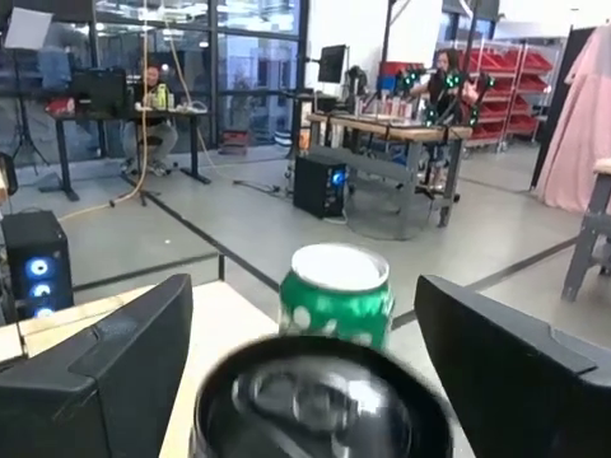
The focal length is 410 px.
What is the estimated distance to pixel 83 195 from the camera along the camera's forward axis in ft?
11.909

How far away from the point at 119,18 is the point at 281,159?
92.32 inches

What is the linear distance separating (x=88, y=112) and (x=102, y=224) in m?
1.025

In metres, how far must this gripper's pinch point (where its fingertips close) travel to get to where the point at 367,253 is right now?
0.145

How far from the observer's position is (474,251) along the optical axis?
120.07 inches

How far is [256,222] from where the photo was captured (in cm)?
334.2

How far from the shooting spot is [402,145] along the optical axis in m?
3.383

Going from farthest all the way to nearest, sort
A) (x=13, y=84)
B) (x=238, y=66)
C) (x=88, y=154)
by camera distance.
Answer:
1. (x=238, y=66)
2. (x=88, y=154)
3. (x=13, y=84)

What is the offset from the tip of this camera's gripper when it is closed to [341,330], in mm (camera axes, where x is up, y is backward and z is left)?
(-34, -102, -15)

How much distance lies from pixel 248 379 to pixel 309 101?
4114 mm

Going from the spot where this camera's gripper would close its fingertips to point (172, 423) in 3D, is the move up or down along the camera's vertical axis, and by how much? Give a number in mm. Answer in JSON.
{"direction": "down", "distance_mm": 114}

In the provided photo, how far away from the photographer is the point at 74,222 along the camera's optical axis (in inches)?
122.17

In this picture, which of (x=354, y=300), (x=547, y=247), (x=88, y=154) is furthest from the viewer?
(x=88, y=154)

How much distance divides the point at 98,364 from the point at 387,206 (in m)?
3.668

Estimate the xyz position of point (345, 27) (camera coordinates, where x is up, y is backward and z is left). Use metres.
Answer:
(2.075, -4.254, -0.407)

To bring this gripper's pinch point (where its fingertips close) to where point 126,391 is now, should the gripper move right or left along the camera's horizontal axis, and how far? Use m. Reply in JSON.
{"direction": "left", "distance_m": 0.032}

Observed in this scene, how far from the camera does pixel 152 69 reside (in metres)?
3.689

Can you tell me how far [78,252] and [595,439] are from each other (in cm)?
299.6

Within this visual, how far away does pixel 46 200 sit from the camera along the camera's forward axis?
136.00 inches

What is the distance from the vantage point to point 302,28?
5261 mm

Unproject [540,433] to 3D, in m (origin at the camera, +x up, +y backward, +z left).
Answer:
(-0.032, -0.068, -0.037)

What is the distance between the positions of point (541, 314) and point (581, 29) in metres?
3.155

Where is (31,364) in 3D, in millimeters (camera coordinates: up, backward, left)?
(-20, -59, 41)

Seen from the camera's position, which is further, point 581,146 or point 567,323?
point 581,146

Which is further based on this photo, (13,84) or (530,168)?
(530,168)

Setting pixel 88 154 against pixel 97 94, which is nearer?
pixel 97 94

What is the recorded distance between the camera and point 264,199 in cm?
392.1
